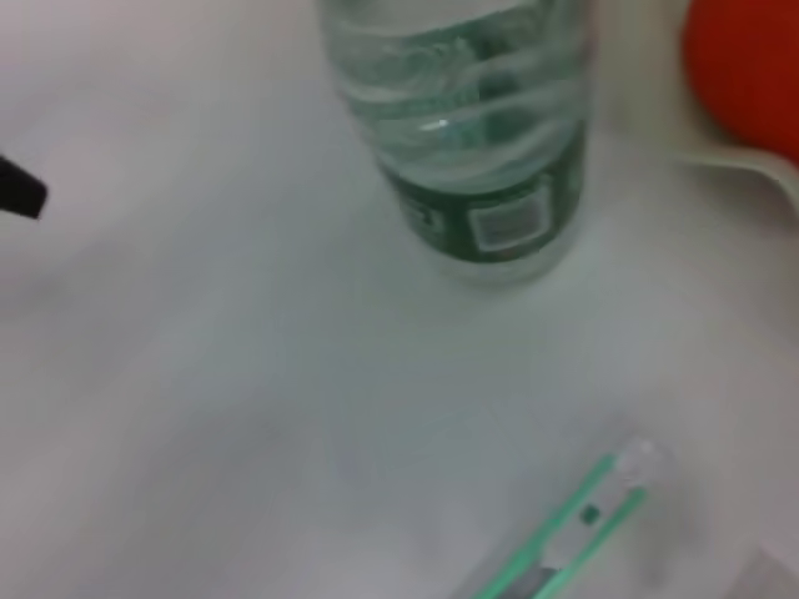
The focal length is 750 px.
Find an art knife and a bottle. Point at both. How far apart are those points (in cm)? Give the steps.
Art knife: pixel (567, 530), depth ≈ 22.9 cm
Bottle: pixel (482, 137), depth ≈ 16.2 cm
Gap in the image plane ≈ 10.9 cm
Depth gap = 22.9 − 16.2 = 6.7 cm
Total distance = √(gap in the image plane² + depth gap²) = √(10.9² + 6.7²) = 12.8 cm
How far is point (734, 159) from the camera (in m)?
0.193
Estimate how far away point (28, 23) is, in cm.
32.6
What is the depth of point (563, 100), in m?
0.164
